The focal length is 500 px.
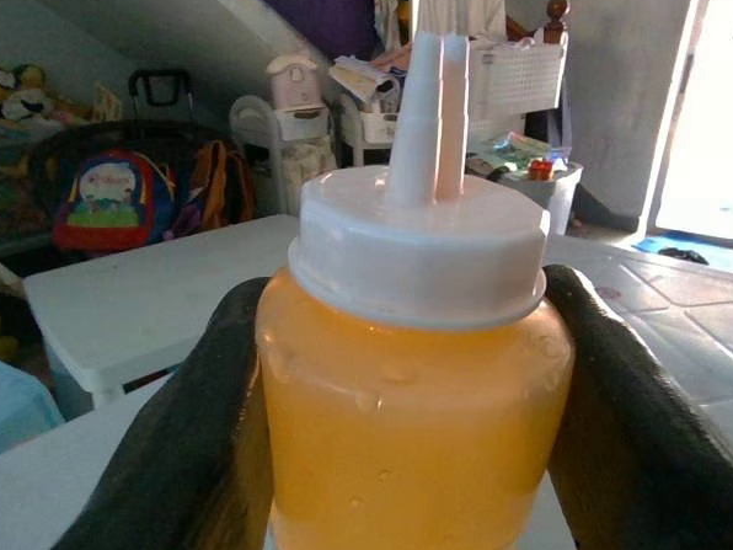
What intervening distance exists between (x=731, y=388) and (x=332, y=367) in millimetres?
339

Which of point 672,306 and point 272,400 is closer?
point 272,400

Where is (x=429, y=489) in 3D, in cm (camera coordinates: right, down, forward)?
(0.8, 2.9, 6.7)

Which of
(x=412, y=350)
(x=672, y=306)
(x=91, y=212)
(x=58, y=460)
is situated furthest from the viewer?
(x=91, y=212)

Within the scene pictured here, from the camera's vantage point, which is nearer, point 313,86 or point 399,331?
point 399,331

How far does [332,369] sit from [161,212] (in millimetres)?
1334

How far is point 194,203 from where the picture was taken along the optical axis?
133.2 centimetres

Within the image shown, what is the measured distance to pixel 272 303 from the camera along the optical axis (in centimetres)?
7.2

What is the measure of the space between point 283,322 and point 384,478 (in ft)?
0.08

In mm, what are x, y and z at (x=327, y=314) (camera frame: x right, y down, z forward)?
(-5, 5, 66)

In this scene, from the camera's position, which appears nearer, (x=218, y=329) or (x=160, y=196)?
(x=218, y=329)

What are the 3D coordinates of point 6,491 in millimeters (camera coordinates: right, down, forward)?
(-169, 102, 238)

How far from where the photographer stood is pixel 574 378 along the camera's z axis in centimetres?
7.1

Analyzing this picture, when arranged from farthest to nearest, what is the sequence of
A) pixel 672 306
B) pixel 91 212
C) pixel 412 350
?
pixel 91 212 → pixel 672 306 → pixel 412 350

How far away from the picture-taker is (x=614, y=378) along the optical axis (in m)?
0.07

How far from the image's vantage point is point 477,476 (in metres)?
0.07

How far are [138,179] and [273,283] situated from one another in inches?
53.98

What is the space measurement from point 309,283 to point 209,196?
133.9 centimetres

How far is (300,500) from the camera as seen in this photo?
0.241ft

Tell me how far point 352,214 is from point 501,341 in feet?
0.08

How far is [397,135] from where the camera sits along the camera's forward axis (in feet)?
0.21

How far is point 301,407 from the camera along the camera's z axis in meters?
0.06

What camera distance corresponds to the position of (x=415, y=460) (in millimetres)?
64
